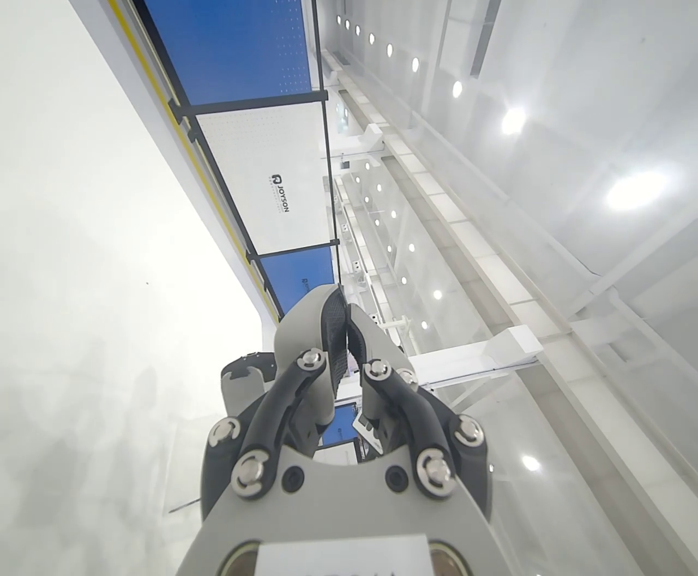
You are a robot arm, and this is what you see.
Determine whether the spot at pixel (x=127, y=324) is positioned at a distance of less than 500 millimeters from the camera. yes
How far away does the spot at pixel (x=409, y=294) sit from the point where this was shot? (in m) It's 6.72 meters away.
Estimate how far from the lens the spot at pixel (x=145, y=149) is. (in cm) The camera is 35 centimeters from the spot at pixel (x=145, y=149).
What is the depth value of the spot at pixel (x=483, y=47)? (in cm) I'd say 403 centimeters.
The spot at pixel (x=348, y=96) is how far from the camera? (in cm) The camera is 760 centimeters from the spot at pixel (x=348, y=96).
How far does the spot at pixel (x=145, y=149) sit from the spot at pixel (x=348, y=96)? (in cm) The distance is about 961 centimeters.
